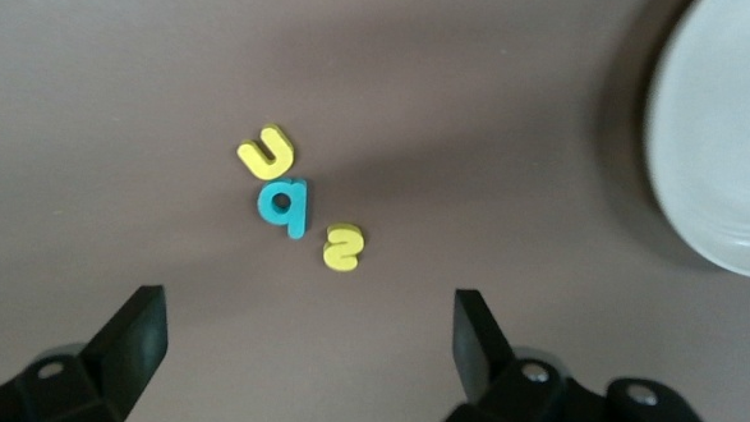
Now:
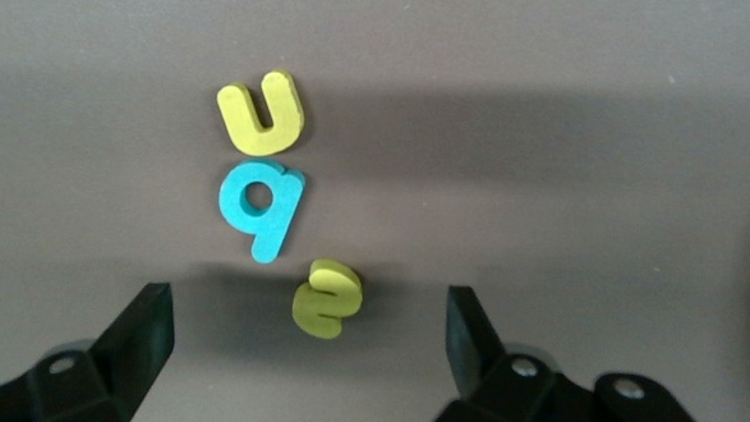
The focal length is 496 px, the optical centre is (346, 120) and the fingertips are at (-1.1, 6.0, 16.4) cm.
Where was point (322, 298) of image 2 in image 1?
[340, 246]
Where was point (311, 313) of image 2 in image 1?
[335, 257]
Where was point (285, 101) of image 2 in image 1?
[278, 142]
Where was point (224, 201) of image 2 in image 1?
[262, 211]
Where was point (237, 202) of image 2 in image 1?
[270, 209]
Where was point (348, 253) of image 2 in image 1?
[348, 216]
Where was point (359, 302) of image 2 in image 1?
[363, 242]
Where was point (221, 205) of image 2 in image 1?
[261, 213]
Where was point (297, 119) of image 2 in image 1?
[289, 150]
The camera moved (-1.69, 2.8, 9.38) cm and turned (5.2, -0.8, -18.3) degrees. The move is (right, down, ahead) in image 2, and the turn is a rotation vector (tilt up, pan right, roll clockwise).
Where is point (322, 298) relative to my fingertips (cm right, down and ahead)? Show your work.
Match in image 1: (340, 246)
Lens distortion: small
With the camera's turn undone = (340, 246) rotated by (-5.2, 0.8, 18.3) degrees = (299, 287)
Shift in x = 299 − 322 = -23 px
Pixels from centre = 299 − 346 = -47 px
Depth = (focal length × move right − pixels from centre × move ahead) ÷ shift = (496 × (-1.69) − (-47) × 9.38) ÷ (-23) = (-838.24 − (-440.86)) ÷ (-23) = -397.38 ÷ (-23) = 17.3 cm
Right of the camera = (x − centre x) × depth ÷ focal length = (322 − 346) × 17.3 ÷ 496 = -0.8 cm
Down from the camera = (y − centre y) × depth ÷ focal length = (298 − 120) × 17.3 ÷ 496 = 6.2 cm
Offset = (right, down, depth) − fingertips = (-0.8, 6.2, 17.3) − (-1.1, 6.0, 16.4) = (0.3, 0.2, 0.9) cm
Between the fingers? maybe
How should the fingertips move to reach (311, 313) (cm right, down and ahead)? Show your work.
Match in image 1: (335, 257)
Lens distortion: small
With the camera's turn undone = (335, 257) rotated by (-5.2, 0.8, 18.3) degrees = (291, 296)
Shift in x = 291 − 311 = -20 px
Pixels from centre = 291 − 346 = -55 px
Depth = (focal length × move right − pixels from centre × move ahead) ÷ shift = (496 × (-1.69) − (-55) × 9.38) ÷ (-20) = (-838.24 − (-515.9)) ÷ (-20) = -322.34 ÷ (-20) = 16.1 cm
Right of the camera = (x − centre x) × depth ÷ focal length = (311 − 346) × 16.1 ÷ 496 = -1.1 cm
Down from the camera = (y − centre y) × depth ÷ focal length = (313 − 120) × 16.1 ÷ 496 = 6.3 cm
Offset = (right, down, depth) − fingertips = (-1.1, 6.3, 16.1) − (-1.1, 6.0, 16.4) = (0.0, 0.3, -0.3) cm
Between the fingers? yes
